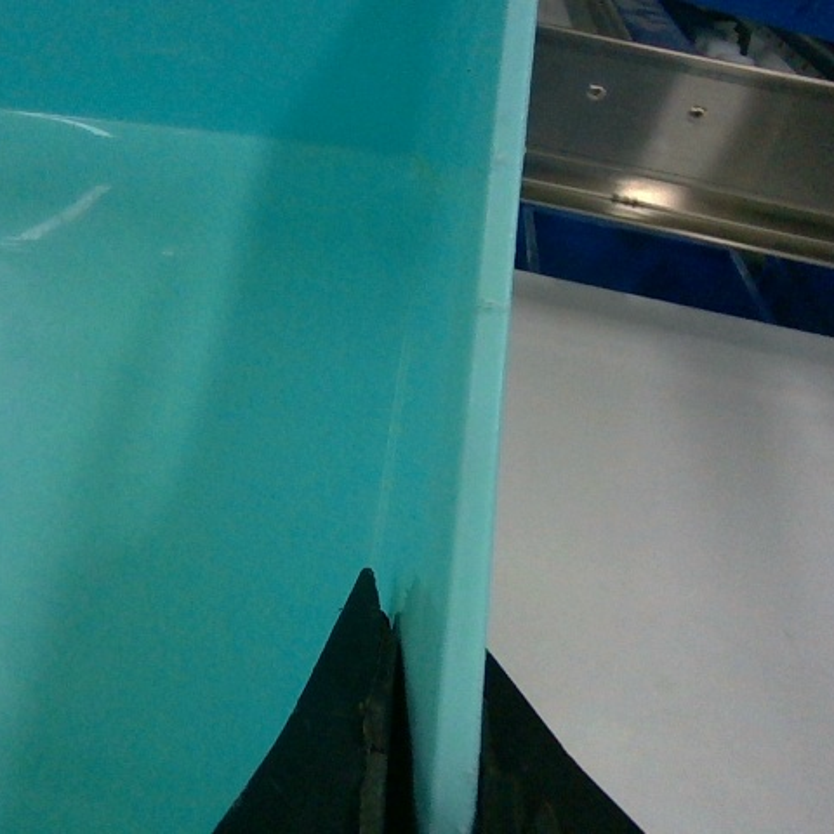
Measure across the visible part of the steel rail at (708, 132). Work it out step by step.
Physical size ~ 10.8 cm
Edges: (688, 235), (723, 63)
Size in pixels = sqrt((723 - 688)**2 + (235 - 63)**2) = 176 px
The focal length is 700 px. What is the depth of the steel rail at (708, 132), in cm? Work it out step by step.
Distance from the camera = focal length * physical size / size in pixels = 700 * 10.8 / 176 = 43.0 cm
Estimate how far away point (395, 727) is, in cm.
7.3
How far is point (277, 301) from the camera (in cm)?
18.4
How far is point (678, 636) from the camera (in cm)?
37.5
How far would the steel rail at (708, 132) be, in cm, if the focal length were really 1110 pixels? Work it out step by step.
Distance from the camera = focal length * physical size / size in pixels = 1110 * 10.8 / 176 = 68.1 cm
